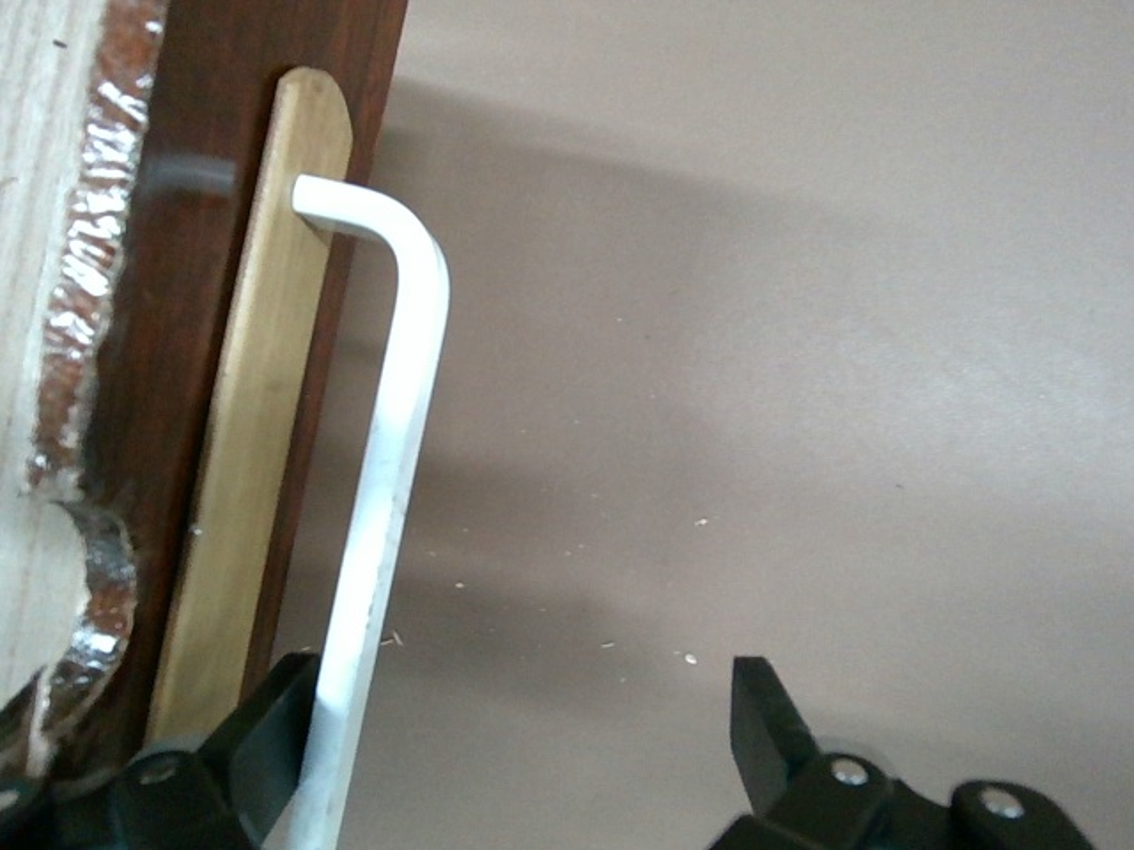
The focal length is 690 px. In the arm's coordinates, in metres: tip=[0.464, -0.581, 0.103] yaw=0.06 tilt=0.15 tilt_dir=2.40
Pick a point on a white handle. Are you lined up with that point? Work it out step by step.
White handle: at (357, 211)
Going straight down, the gripper lands at: (576, 591)
Offset right in the picture ≈ -0.027 m
Offset up in the picture ≈ 0.105 m
Picture right, in the arm's axes = (cos(yaw), sin(yaw)) = (cos(0.06), sin(0.06)) = (0.998, 0.060)
Picture up, in the arm's axes = (-sin(yaw), cos(yaw)) = (-0.060, 0.998)
Move = offset right × picture right + offset up × picture up = -0.027 × (0.998, 0.060) + 0.105 × (-0.060, 0.998) = (-0.033, 0.103) m
New position = tip + move = (0.464, -0.581) + (-0.033, 0.103) = (0.431, -0.478) m
Length of the move = √((-0.033)² + 0.103²) = 0.108 m
Lined up (within 0.02 m)? 0.108 ≥ 0.02, so no
